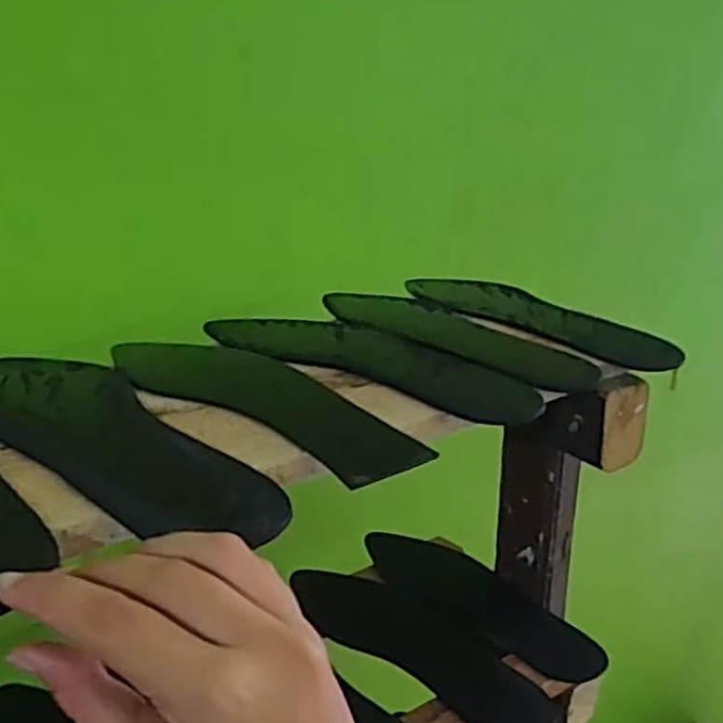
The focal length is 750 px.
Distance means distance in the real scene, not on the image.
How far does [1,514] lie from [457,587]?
1.340 ft

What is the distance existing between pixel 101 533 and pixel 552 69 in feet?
2.17

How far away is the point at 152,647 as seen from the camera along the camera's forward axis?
0.19m

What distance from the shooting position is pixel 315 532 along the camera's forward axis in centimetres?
73.4

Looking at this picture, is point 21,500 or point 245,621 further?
point 21,500

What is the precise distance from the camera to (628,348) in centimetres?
47.0

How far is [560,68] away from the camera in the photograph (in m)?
0.77

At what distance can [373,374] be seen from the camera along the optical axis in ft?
1.35

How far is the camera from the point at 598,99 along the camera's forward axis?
795 millimetres

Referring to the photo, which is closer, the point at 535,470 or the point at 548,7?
the point at 535,470

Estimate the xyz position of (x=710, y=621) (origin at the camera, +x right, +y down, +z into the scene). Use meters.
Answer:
(0.698, 0.519, 1.419)

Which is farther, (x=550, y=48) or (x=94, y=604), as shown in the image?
(x=550, y=48)

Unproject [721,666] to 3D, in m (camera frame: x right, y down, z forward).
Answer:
(0.742, 0.627, 1.449)

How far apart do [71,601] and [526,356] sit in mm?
324

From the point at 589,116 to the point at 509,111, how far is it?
0.297 ft

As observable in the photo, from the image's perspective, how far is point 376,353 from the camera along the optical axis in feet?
1.44

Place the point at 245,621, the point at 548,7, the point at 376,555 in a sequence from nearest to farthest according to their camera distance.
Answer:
the point at 245,621 → the point at 376,555 → the point at 548,7

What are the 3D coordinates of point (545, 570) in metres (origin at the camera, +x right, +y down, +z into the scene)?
(0.148, 0.168, 0.578)

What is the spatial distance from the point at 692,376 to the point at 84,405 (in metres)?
1.09

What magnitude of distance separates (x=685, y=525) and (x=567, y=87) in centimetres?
88.9

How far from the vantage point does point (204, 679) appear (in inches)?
7.27

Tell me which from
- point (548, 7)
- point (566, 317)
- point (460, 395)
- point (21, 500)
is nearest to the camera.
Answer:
point (21, 500)

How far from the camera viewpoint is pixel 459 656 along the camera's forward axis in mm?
516
